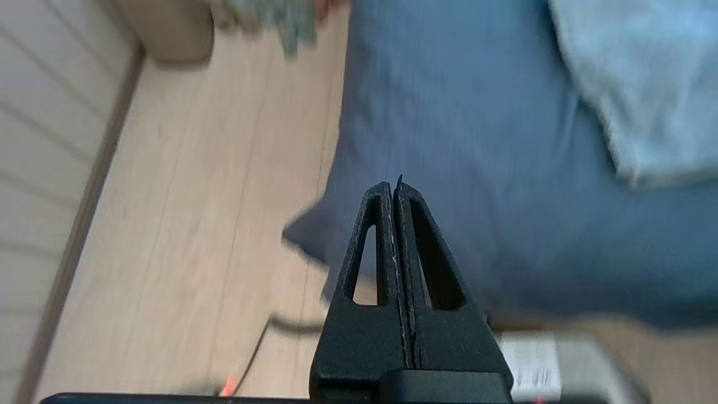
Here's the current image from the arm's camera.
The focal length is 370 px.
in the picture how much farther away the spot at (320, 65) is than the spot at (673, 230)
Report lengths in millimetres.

about 677 mm

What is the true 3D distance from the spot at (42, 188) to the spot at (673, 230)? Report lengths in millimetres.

about 1170 mm

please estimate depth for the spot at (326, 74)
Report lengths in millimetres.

about 1060 mm

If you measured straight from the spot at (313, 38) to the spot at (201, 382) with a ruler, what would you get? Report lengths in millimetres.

about 996 mm

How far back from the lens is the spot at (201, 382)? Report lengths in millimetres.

about 881 mm

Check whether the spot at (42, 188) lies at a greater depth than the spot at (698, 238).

yes

